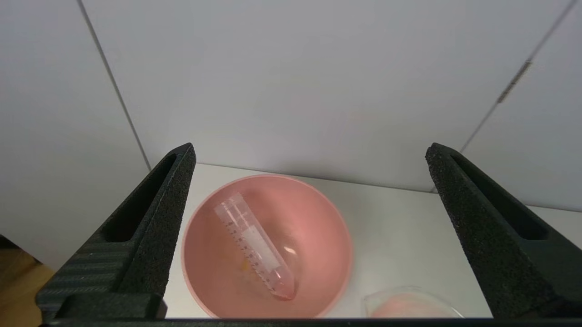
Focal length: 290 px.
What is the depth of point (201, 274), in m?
0.26
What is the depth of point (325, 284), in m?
0.27
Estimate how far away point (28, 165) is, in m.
0.43
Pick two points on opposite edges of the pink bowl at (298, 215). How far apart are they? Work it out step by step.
Actual size ≈ 14.7 cm
Edges: (182, 246), (351, 246)
Size in the image = 351 - 182 = 169 px
